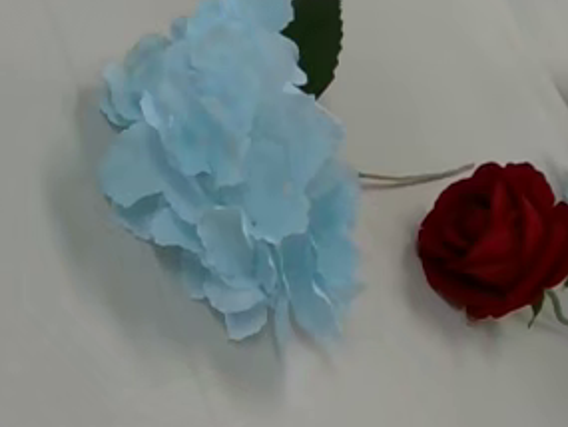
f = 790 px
Q1. If a push sent the blue flower at <218, 144> sliding away from the red flower at <495, 242>, which direction would it head from the camera's viewpoint, right or left?
A1. Left

Q2. From the camera's view, which side of the red flower at <495, 242> should you push, right or left, to slide it toward the blue flower at <218, 144>?
A2. Right

Q3. If this image were a map with north pointing up, which of the blue flower at <218, 144> or the red flower at <495, 242> would lie further north?
A3. The blue flower

